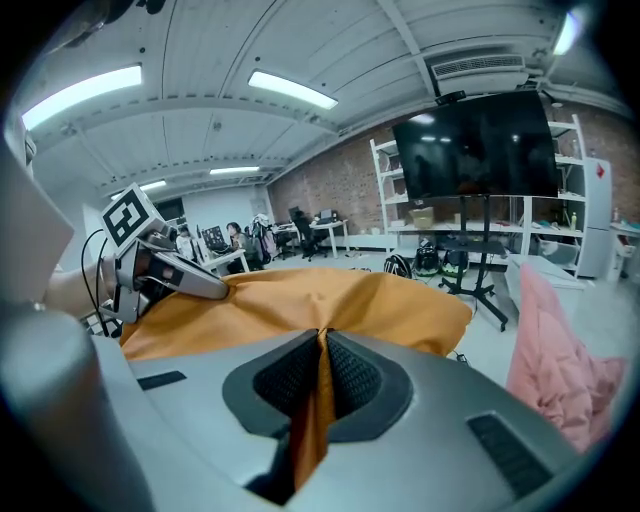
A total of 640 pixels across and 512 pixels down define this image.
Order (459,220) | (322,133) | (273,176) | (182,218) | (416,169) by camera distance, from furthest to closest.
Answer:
(273,176) > (182,218) > (322,133) > (459,220) > (416,169)

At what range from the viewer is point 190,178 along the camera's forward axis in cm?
289.6

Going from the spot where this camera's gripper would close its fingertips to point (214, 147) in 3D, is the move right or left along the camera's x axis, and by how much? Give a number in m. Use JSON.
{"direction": "left", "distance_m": 2.168}

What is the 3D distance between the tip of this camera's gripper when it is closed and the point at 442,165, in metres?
1.41

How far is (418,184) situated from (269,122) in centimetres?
275.8

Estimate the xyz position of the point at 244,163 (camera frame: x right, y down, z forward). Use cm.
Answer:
(-194.5, -235.7, 328.6)

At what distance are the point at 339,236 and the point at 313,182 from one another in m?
1.57

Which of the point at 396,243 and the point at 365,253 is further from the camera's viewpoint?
the point at 365,253

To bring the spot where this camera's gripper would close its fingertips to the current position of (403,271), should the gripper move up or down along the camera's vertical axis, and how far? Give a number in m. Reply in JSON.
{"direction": "down", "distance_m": 0.113}

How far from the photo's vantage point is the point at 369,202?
2922 millimetres

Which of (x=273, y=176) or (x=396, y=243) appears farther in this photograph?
(x=273, y=176)

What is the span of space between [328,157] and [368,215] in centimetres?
166.7

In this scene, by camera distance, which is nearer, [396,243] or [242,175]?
[396,243]

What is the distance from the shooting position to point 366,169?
2724 mm

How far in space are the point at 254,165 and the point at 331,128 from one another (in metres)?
2.18

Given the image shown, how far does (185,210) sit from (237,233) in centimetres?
299.4

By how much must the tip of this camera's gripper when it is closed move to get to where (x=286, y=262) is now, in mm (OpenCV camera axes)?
(-827, 114, 3535)

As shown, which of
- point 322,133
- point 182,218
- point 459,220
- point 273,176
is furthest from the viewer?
point 273,176

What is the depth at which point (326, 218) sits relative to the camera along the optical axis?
331.9cm

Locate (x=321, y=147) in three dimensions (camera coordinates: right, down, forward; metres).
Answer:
(0.019, -2.491, 3.055)

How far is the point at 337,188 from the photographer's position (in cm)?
330.6

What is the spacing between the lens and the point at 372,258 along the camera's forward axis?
275.6 centimetres

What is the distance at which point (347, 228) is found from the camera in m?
3.47

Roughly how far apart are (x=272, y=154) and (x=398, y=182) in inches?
125.86

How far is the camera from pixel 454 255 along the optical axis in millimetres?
1486

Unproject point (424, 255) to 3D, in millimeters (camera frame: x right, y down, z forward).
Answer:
(1253, -2, 1624)

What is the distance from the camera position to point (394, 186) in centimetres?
242.6
